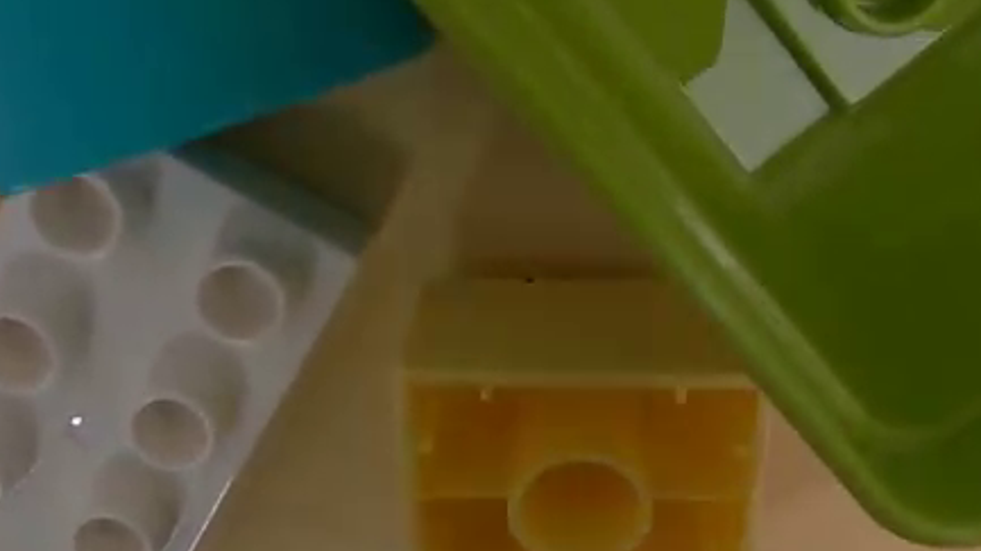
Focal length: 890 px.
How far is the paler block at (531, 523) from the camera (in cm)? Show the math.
Physical size: about 3.1 cm
Edges: (415, 523), (748, 523)
Size in the image = 748 - 415 = 333 px
Depth = focal length * physical size / size in the image = 890 * 3.1 / 333 = 8.3 cm
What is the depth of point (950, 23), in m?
0.067
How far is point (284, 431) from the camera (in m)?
0.103
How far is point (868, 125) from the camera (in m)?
0.069
